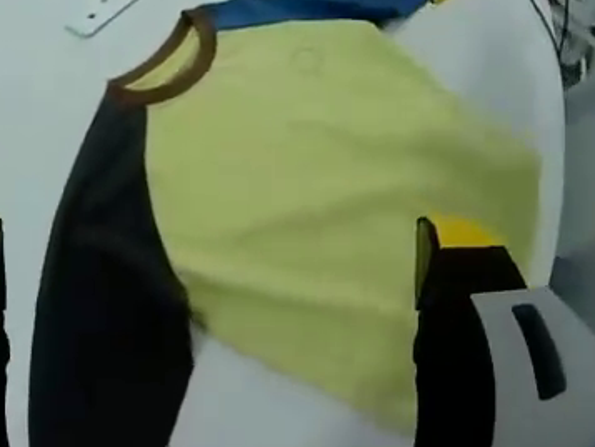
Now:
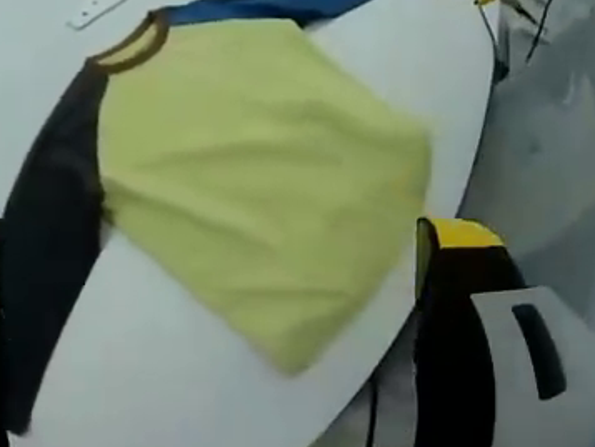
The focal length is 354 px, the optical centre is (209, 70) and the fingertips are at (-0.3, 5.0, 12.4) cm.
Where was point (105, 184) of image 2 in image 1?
[182, 276]
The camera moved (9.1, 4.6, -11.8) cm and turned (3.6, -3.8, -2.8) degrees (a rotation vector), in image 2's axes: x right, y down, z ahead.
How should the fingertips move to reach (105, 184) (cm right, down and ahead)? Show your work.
In image 1: (182, 276)
Lens distortion: too large to triangulate
Depth ≈ 32.9 cm
Right of the camera ≈ -10.3 cm
Down from the camera ≈ 11.4 cm
Offset = (right, down, depth) − fingertips = (-10.3, 11.4, 32.9) − (-0.3, 5.0, 12.4) = (-10.0, 6.4, 20.5) cm
Is that point where the fingertips would close? no
